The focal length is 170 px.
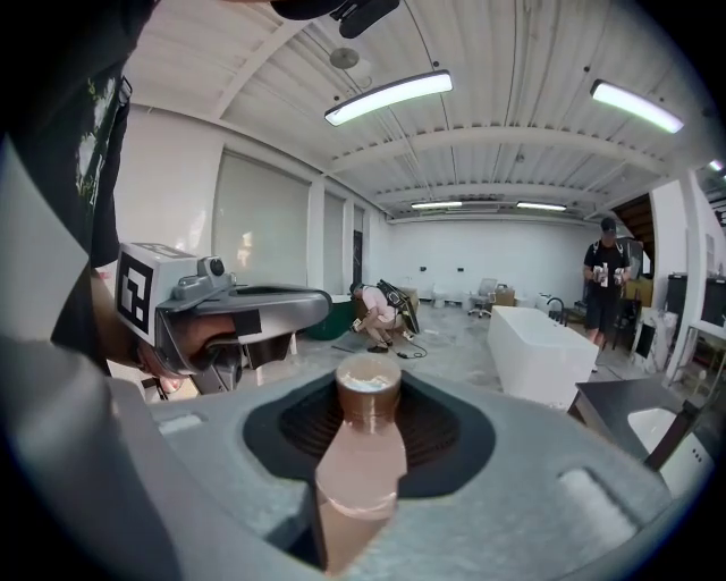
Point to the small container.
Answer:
(361, 468)

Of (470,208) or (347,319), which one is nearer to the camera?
(347,319)

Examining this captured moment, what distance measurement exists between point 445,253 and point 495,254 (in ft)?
4.876

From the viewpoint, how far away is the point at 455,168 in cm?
260.6

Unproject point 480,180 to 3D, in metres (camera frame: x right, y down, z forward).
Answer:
(2.383, -2.190, 2.872)

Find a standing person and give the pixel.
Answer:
(607, 276)

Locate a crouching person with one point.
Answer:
(379, 310)

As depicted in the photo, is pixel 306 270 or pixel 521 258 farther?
pixel 521 258

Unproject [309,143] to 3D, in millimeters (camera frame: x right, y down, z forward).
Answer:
(-877, -2153, 2084)

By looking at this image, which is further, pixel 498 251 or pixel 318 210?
pixel 498 251

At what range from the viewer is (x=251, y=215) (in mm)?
2006

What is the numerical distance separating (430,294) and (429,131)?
175.84 inches

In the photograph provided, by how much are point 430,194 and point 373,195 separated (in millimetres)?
1443

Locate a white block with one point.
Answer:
(545, 352)

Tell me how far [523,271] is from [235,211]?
6.563 metres

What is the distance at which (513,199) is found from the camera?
318.8cm

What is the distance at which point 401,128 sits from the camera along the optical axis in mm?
1579

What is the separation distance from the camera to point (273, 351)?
16.1 cm

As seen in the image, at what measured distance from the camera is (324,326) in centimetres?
245.5

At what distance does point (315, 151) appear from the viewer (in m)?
2.318

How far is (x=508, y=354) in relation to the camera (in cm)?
137.2
